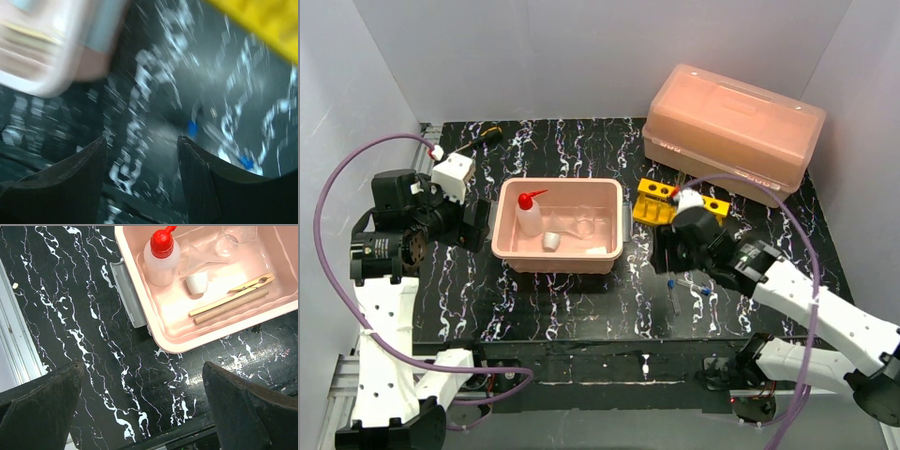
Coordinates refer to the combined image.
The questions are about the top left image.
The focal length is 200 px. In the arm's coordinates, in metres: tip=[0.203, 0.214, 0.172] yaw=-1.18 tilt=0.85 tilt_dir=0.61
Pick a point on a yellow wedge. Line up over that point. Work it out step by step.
Yellow wedge: at (292, 33)
Spot straight below the gripper: (163, 121)
Offset right in the image ≈ 0.160 m
Offset up in the image ≈ 0.109 m
Image right, in the arm's axes = (cos(yaw), sin(yaw)) = (cos(-1.18), sin(-1.18)) = (0.381, -0.925)
Image up, in the arm's axes = (-sin(yaw), cos(yaw)) = (0.925, 0.381)
Move = offset right * image right + offset up * image up = 0.160 * (0.381, -0.925) + 0.109 * (0.925, 0.381) = (0.162, -0.106) m
New position = tip + move = (0.203, 0.214) + (0.162, -0.106) = (0.365, 0.108) m
Length of the move = sqrt(0.162^2 + (-0.106)^2) = 0.194 m
Lined up before moving (within 0.02 m)? 0.194 >= 0.02, so no
